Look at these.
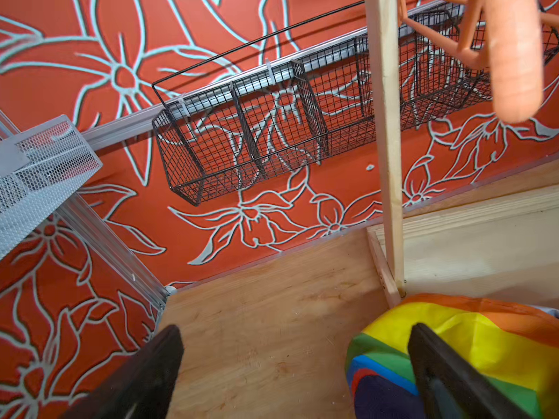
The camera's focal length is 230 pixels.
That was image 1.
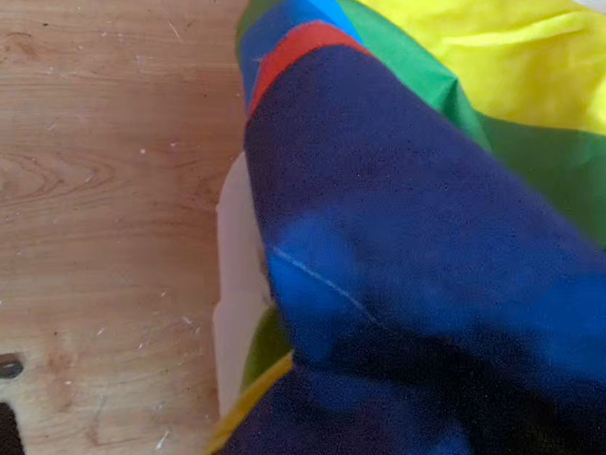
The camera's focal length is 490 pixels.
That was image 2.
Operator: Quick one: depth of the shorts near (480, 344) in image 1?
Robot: Estimated at 227 millimetres.
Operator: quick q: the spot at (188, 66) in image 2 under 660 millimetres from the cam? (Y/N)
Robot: Y
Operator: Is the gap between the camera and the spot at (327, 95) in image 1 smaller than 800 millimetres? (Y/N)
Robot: Y
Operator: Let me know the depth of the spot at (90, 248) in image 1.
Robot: Maybe 501 millimetres.
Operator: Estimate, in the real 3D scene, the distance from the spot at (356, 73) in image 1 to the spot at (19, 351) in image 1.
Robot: ~662 millimetres
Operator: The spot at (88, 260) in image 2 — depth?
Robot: 258 millimetres or so.
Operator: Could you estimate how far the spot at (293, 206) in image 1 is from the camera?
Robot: Close to 575 millimetres.
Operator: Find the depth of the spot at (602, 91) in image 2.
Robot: That's 177 millimetres.
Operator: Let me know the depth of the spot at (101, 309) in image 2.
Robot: 255 millimetres or so.
